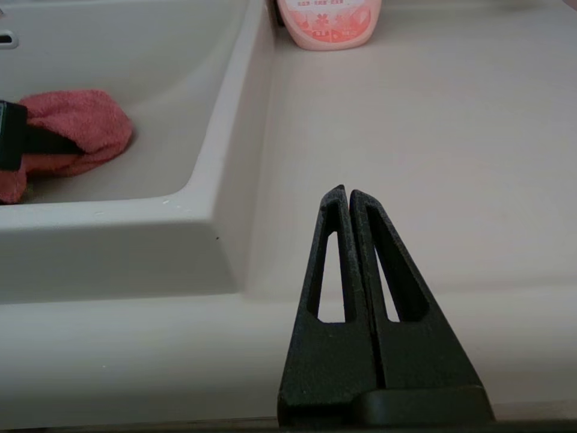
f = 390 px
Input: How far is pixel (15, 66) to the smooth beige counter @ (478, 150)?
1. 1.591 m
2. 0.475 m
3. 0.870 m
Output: 2
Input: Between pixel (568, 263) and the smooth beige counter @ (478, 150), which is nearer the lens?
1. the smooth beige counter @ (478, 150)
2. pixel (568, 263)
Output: 2
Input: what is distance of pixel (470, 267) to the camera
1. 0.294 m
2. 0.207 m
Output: 2
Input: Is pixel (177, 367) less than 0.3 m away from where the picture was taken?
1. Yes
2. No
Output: 1
